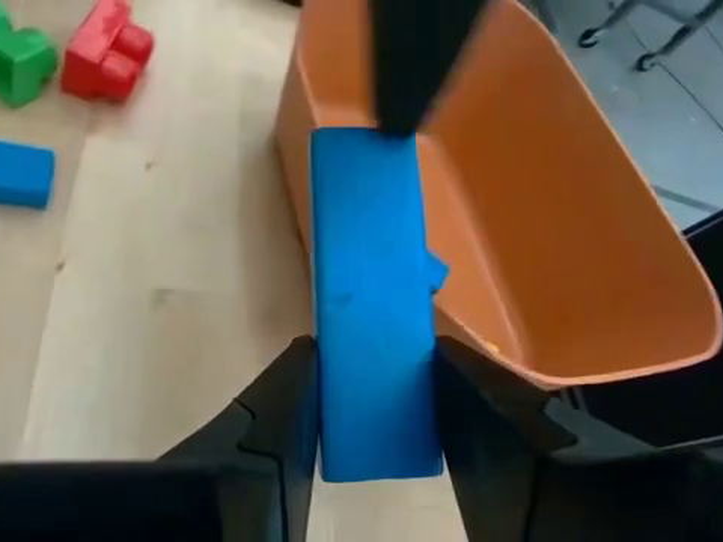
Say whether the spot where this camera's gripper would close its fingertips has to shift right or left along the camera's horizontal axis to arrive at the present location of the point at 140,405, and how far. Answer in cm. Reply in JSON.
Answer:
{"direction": "left", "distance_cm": 10.5}

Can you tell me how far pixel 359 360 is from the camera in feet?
0.327

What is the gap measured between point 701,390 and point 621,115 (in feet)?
6.512

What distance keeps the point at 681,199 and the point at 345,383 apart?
9.469ft

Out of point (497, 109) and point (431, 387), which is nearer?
point (431, 387)

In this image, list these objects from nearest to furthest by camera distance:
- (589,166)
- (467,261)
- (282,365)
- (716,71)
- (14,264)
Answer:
1. (282,365)
2. (14,264)
3. (589,166)
4. (467,261)
5. (716,71)

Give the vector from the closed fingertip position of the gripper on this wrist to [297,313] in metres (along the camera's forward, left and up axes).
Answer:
(0.174, 0.040, -0.006)

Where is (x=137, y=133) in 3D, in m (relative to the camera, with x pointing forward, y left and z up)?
(0.294, 0.140, 0.086)

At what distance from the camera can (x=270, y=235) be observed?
0.992ft

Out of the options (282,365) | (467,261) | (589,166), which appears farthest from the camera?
(467,261)

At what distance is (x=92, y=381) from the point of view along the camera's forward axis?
0.704 feet

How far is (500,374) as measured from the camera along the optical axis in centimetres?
8.5

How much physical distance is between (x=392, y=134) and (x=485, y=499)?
75 mm

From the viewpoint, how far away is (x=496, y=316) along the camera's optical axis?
14.00 inches

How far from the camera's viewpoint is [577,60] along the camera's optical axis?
9.210 ft

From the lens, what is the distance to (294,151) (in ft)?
0.979

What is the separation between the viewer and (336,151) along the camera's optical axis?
4.27 inches

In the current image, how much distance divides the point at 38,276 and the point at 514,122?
0.325 metres

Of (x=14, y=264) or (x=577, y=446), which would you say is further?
(x=14, y=264)

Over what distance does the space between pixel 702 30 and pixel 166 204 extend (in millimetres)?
5102

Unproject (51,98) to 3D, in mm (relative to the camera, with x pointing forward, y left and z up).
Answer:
(277, 185, 103)

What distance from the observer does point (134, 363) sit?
0.746ft

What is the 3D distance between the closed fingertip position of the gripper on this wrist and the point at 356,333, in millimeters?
11

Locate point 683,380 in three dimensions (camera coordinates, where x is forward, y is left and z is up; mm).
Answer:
(1195, -749, -256)

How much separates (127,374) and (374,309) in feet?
0.562

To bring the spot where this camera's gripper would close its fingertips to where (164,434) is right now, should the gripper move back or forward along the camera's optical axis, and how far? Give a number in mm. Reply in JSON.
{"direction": "forward", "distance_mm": 109}
